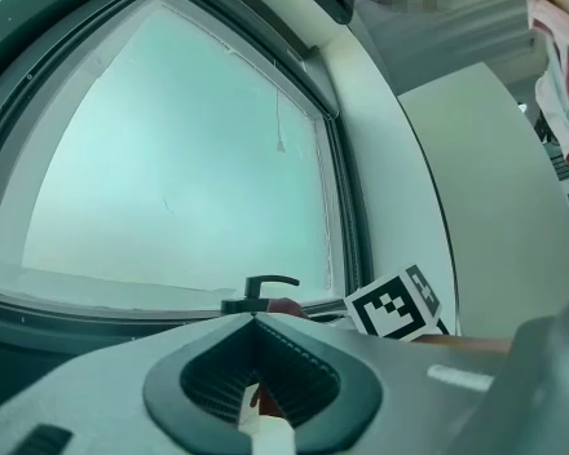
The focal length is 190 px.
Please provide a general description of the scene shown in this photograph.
The photograph is a wide-angle view from a gripper facing a large, pale, frosted-looking pane set in a dark frame. A black lever-like part and a black-and-white patterned marker appear near the lower edge of the pane. Pale wall or panel surfaces are visible to the right, and part of the gripper fills the foreground.

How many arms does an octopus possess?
Eight arms

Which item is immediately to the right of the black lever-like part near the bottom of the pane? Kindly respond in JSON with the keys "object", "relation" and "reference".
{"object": "black-and-white patterned marker", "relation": "to the right of", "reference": "black lever-like part"}

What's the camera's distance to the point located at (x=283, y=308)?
26.6 centimetres.

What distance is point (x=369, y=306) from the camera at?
17.6 centimetres.

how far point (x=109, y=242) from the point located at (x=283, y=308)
25.3 centimetres.

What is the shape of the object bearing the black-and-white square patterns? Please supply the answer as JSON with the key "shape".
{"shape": "cube-like"}

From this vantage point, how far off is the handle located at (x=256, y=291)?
33.1 centimetres.

